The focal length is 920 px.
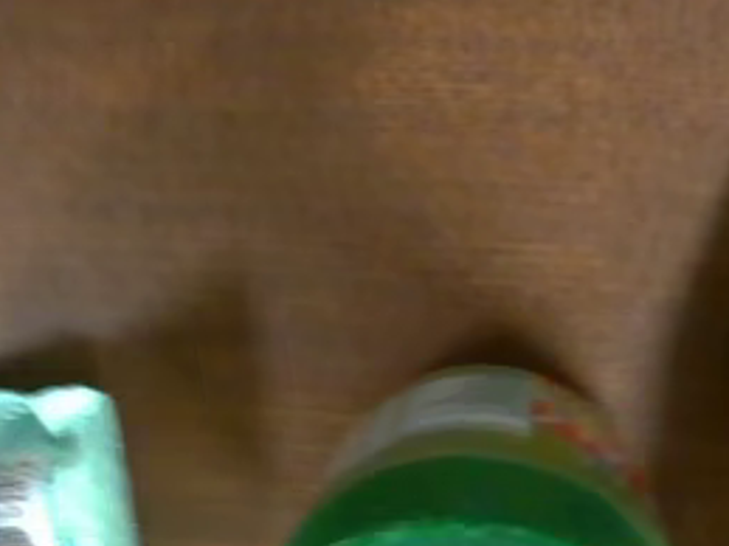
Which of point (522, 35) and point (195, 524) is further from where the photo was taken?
point (195, 524)

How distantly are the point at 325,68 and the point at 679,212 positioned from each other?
0.258ft

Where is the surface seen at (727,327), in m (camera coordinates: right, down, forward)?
(0.074, 0.011, 0.186)

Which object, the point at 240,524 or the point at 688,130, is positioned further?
the point at 240,524

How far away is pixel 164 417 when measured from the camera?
8.23 inches

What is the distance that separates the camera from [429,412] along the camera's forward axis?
160 millimetres

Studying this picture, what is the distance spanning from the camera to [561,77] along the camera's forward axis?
0.185 m

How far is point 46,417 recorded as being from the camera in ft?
0.620

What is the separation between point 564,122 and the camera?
186 mm

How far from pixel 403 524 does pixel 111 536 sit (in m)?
0.090

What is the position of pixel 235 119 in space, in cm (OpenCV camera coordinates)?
(-2.8, -3.3, 19.7)

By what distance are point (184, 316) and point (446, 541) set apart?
0.348 ft

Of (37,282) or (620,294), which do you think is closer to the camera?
(620,294)

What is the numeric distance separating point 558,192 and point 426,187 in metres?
0.027

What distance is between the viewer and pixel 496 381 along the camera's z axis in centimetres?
17.7

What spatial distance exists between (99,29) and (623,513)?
14.6 cm

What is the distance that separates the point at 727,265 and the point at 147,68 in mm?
129

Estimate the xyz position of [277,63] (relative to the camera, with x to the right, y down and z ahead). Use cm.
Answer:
(-1.8, -4.4, 19.4)

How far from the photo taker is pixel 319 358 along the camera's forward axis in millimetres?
201

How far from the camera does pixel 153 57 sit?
0.198 metres

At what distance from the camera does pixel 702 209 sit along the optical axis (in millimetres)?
184
